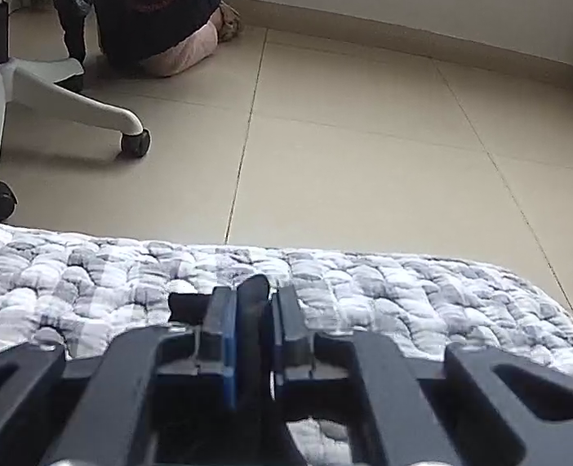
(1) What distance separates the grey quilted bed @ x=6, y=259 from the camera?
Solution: 0.8 ft
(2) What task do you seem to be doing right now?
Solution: Possibly handling a dark item
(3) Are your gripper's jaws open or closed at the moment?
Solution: My jaws are nearly closed, with something dark between them.
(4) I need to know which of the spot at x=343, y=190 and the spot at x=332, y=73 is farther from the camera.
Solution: The spot at x=332, y=73
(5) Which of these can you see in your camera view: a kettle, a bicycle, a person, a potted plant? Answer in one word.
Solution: Person
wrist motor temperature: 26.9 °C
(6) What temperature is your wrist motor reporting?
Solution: 26.9 °C
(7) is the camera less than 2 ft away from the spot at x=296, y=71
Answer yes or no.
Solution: No
